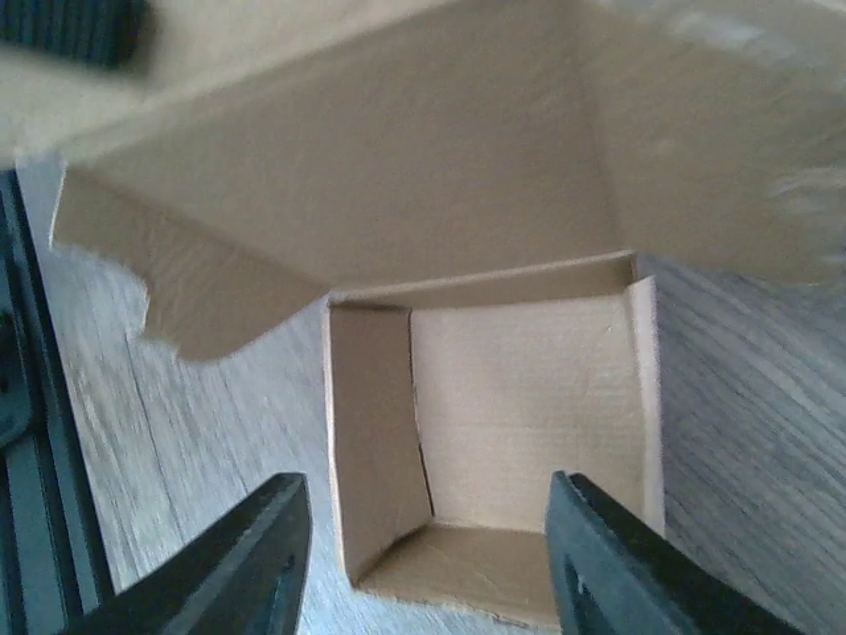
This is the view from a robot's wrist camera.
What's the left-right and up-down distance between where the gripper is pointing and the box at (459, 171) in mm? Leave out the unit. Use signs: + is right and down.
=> +6, -54
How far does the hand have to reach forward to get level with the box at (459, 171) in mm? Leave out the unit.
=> 35
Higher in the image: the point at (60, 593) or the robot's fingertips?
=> the robot's fingertips
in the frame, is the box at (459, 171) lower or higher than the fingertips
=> higher
